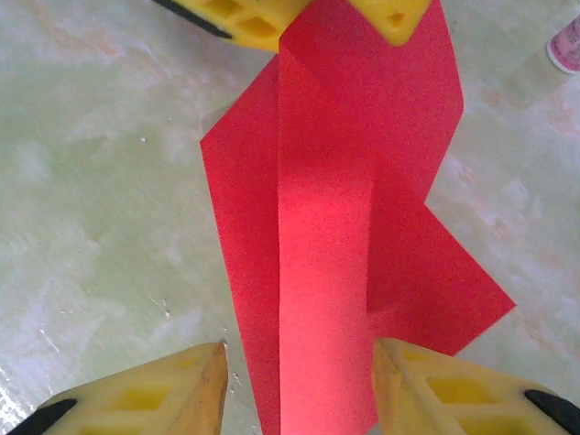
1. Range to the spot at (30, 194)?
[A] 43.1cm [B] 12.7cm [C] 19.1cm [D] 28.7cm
B
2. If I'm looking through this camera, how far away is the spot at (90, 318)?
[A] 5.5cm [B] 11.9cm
B
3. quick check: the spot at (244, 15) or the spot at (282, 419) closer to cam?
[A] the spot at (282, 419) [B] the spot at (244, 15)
B
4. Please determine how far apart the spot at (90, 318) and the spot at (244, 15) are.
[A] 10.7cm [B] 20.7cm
A
